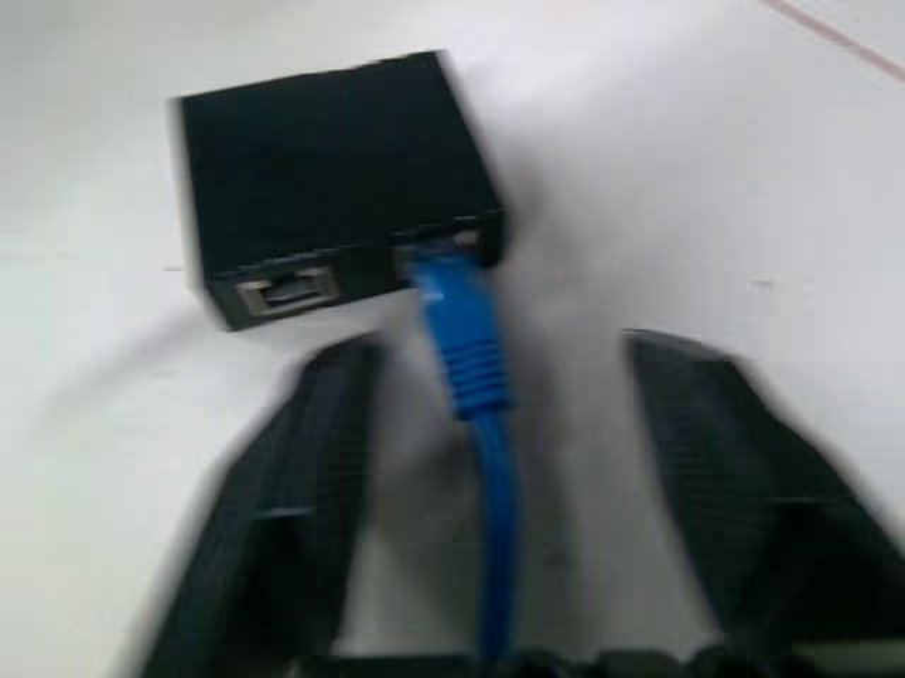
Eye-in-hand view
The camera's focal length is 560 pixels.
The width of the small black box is 2.0 inches.
